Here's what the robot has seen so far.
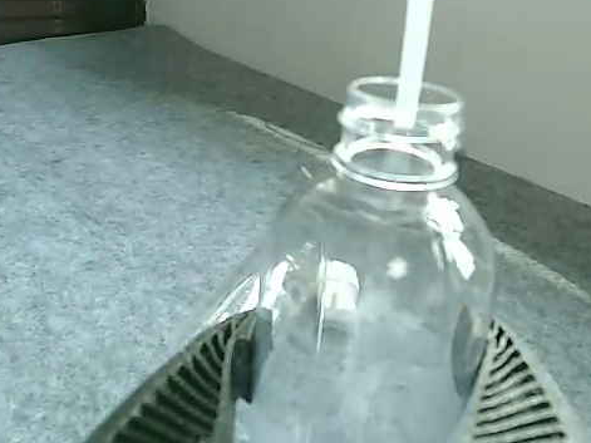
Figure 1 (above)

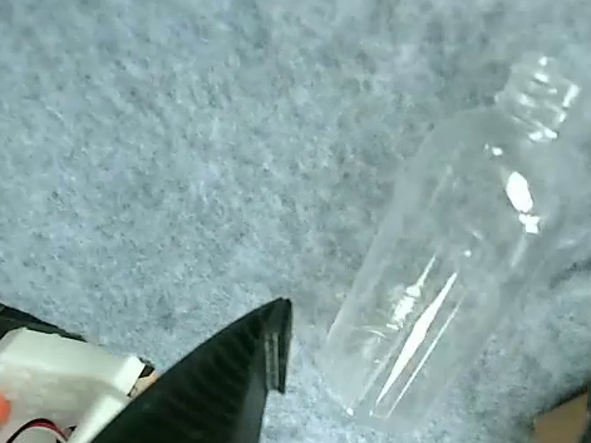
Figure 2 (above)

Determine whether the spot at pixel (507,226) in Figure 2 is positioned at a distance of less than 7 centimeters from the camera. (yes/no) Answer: no
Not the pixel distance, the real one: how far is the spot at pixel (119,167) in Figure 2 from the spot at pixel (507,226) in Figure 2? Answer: ~12.3 centimeters
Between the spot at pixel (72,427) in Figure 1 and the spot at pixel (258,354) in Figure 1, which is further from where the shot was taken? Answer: The spot at pixel (72,427) in Figure 1 is farther.
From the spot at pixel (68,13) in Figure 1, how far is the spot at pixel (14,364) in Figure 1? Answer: Around 54.7 centimeters.
